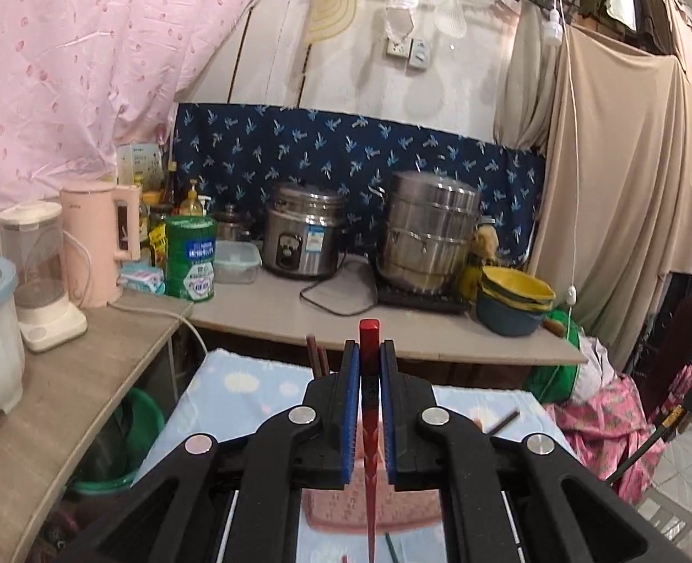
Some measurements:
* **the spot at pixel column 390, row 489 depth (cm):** 29.6
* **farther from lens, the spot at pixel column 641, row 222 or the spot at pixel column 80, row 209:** spot at pixel column 641, row 222
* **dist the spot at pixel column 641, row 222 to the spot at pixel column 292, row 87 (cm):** 149.3
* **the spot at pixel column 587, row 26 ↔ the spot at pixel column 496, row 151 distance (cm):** 73.7
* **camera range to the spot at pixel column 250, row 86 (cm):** 112.7
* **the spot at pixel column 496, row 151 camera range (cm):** 113.6
